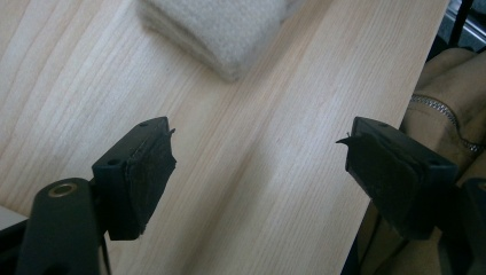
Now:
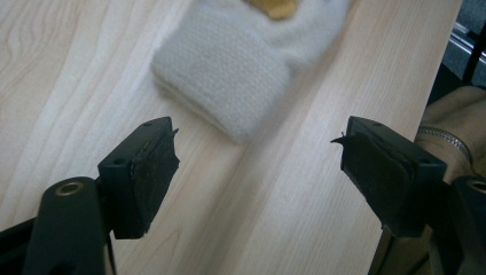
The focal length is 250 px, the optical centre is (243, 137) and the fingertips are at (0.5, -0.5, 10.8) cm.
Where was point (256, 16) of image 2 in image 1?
out of view
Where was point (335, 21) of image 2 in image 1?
out of view
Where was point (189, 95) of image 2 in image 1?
[173, 16]
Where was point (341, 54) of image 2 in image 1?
out of view
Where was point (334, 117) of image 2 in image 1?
[332, 60]
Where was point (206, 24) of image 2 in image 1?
out of view
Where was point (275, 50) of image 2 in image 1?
out of view
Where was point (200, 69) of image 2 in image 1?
out of view
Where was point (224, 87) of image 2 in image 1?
[211, 5]
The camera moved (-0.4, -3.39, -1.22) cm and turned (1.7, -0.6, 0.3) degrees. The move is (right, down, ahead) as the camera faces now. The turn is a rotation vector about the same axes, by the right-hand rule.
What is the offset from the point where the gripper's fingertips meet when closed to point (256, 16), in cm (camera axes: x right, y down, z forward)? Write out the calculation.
In image 1: out of view, so can't triangulate
Estimated depth ≈ 14.0 cm
Right of the camera = (x − centre x) × depth ÷ focal length = (256 − 243) × 14.0 ÷ 250 = 0.7 cm
Down from the camera = (y − centre y) × depth ÷ focal length = (16 − 137) × 14.0 ÷ 250 = -6.8 cm
Offset = (right, down, depth) − fingertips = (0.7, -6.8, 14.0) − (0.5, -0.5, 10.8) = (0.2, -6.3, 3.2) cm
Would the fingertips close on that exact spot? no
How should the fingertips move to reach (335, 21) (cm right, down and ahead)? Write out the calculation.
In image 1: out of view, so can't triangulate
Estimated depth ≈ 15.6 cm
Right of the camera ≈ 5.8 cm
Down from the camera ≈ -7.4 cm
Offset = (right, down, depth) − fingertips = (5.8, -7.4, 15.6) − (0.5, -0.5, 10.8) = (5.3, -6.9, 4.8) cm
Would the fingertips close on that exact spot? no
